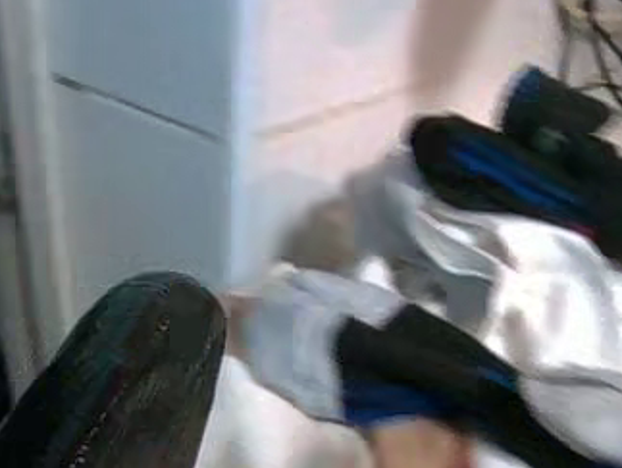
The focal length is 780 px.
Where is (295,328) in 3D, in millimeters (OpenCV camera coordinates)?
(-5, 30, 247)

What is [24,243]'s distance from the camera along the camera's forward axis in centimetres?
49.0

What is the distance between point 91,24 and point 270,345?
23.1 cm

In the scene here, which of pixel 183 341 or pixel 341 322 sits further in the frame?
pixel 341 322

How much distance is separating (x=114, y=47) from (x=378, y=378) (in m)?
0.24

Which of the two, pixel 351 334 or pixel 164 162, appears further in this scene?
pixel 164 162

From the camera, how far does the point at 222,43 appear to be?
1.186 feet

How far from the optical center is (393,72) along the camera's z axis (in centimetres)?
45.6

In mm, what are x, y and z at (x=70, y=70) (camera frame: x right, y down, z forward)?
(-123, -84, 427)

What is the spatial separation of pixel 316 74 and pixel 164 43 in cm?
7.4

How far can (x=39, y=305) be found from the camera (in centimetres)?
50.6

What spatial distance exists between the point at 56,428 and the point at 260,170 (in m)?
0.33

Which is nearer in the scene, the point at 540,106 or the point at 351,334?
the point at 351,334

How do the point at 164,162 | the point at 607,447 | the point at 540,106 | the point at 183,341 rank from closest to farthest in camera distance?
the point at 183,341, the point at 607,447, the point at 540,106, the point at 164,162

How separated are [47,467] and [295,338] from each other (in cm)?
18.2

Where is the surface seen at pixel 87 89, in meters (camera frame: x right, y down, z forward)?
(-0.114, -0.074, 0.427)

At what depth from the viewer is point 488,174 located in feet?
0.93

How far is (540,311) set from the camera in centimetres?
26.3

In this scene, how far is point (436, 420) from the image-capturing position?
233mm

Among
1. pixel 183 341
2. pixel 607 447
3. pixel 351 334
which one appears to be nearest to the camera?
pixel 183 341

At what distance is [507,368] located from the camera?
0.23m

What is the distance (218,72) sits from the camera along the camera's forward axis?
1.211 ft

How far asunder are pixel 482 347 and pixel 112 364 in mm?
191
